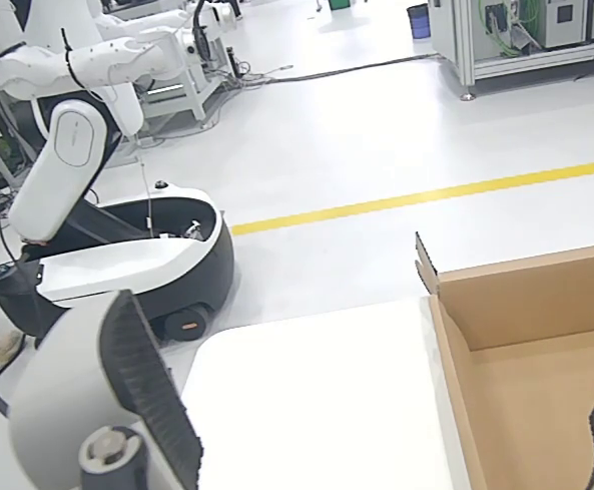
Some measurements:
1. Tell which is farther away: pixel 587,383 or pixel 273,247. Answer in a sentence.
That's pixel 273,247.
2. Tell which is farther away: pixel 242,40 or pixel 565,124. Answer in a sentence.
That's pixel 242,40.
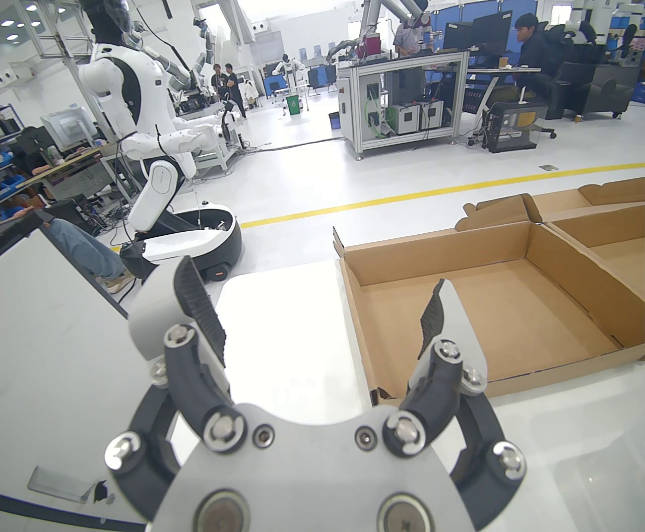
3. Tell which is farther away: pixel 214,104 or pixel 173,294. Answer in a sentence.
That's pixel 214,104.
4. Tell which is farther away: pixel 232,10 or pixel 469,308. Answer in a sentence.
That's pixel 232,10.
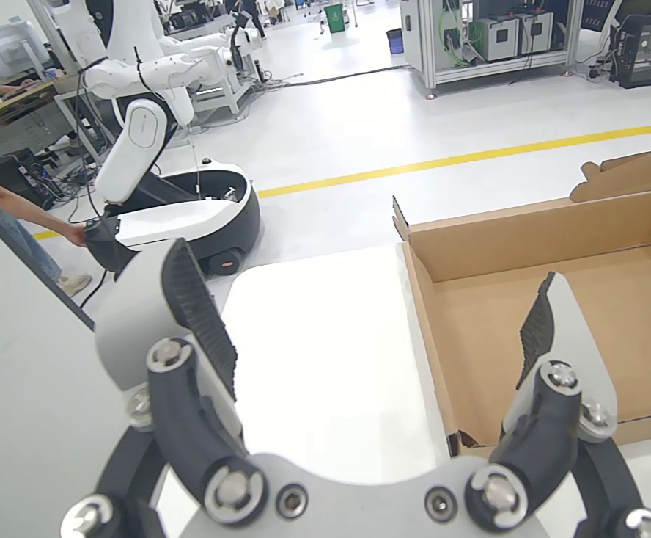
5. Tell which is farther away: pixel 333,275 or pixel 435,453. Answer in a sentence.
That's pixel 333,275.
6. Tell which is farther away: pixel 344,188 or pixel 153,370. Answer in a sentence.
That's pixel 344,188.
